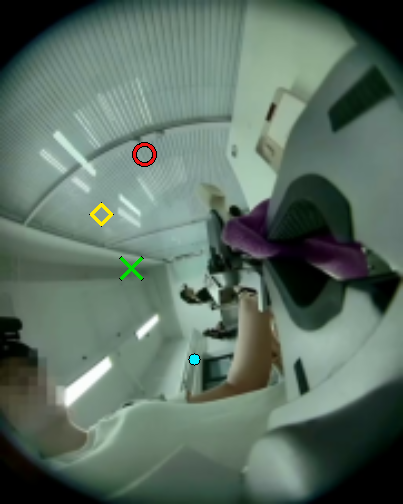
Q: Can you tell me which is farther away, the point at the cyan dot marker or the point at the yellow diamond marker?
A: The farther one is the point at the cyan dot marker.
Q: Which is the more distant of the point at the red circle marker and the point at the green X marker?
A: The point at the green X marker is further away.
